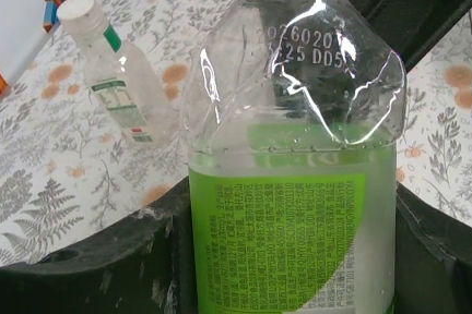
To bring the white cap at (74, 13) and the gripper together by moving only the white cap at (74, 13), which way should it go in the camera view: right or left?

Right

Sliding the white cap at (74, 13) straight sideways in the image until it meets the green label at (293, 188), which direction would it travel: right or left?

Right

In 'the white cap at (74, 13) is ___ the camera than the green label at (293, 188)', which phrase, farther from or closer to, would make the sentence wrong?

Closer to

Treated as a south-up map, would the white cap at (74, 13) lie to the north of the green label at (293, 188)?

No

